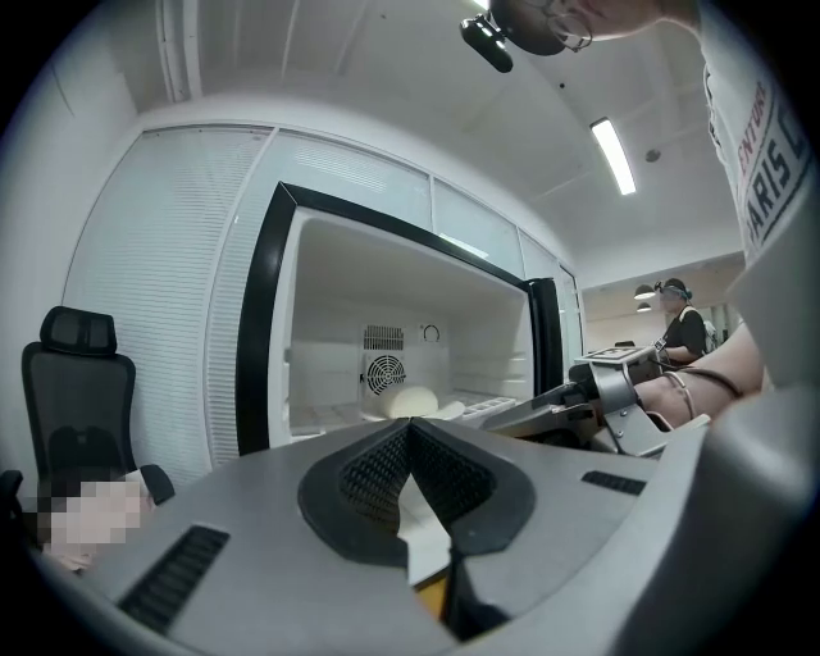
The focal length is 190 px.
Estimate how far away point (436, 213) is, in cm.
115.9
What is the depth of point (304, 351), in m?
0.291
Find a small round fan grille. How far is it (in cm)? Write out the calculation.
Pixel: (386, 372)
Endpoints: (367, 381), (401, 363)
Apparent size = √((401 - 367)² + (381 - 363)²) = 38 px
Physical size ≈ 7.5 cm
Distance = focal length · physical size / apparent size = 190 · 7.5 / 38 = 37.5 cm
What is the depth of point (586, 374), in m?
0.134
